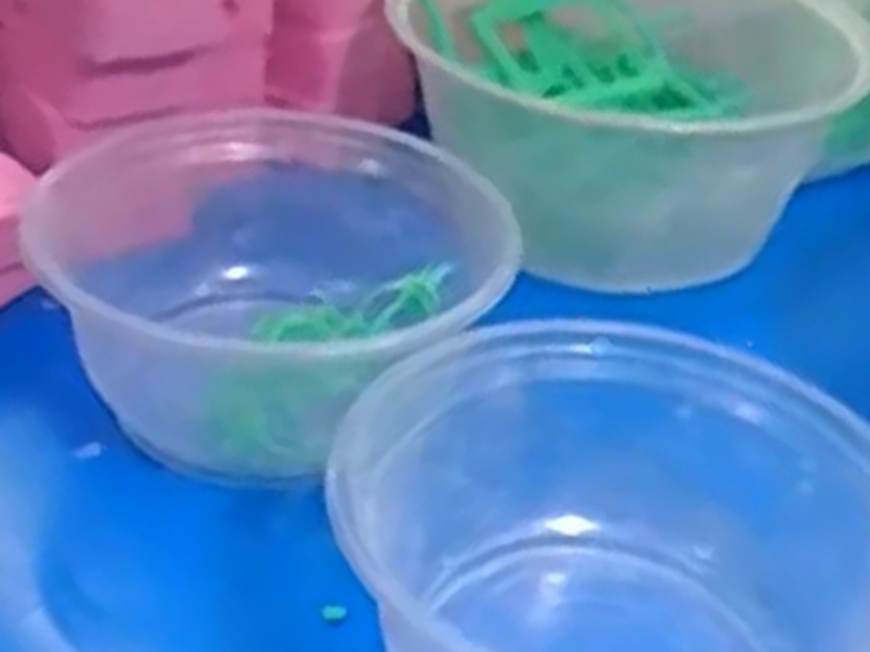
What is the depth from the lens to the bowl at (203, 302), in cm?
47.5
